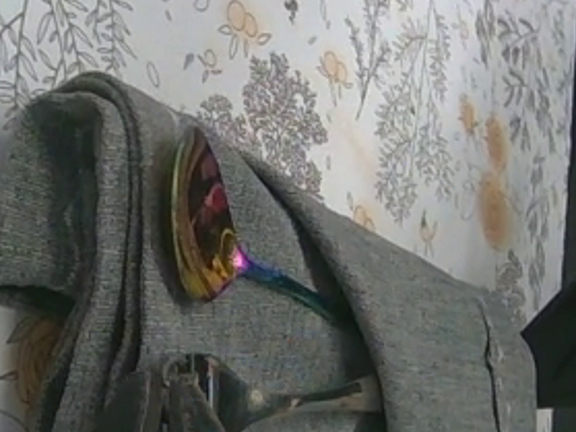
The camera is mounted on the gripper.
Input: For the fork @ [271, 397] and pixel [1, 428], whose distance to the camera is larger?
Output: the fork @ [271, 397]
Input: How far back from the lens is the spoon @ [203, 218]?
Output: approx. 183 mm
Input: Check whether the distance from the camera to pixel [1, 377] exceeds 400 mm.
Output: no
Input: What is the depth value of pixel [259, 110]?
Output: approx. 283 mm
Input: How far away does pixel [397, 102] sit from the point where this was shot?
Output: approx. 374 mm
